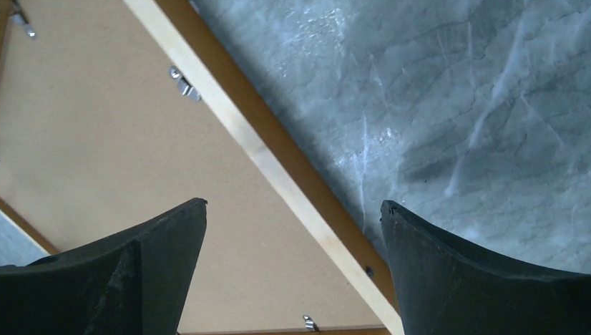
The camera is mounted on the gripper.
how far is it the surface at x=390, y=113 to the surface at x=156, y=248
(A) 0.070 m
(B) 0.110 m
B
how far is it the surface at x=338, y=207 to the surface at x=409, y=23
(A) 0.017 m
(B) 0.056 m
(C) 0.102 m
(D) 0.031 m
C
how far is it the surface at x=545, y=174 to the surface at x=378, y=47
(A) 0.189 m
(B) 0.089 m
B
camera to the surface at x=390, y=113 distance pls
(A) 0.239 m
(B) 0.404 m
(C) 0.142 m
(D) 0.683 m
C
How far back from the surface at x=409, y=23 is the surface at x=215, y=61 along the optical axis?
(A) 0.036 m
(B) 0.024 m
A
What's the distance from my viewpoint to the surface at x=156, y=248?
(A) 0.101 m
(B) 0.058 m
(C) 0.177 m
A
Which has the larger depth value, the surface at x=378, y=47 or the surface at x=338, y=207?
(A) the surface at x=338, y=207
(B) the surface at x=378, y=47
A
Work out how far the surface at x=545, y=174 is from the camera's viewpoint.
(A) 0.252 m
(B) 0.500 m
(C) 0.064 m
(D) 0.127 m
D
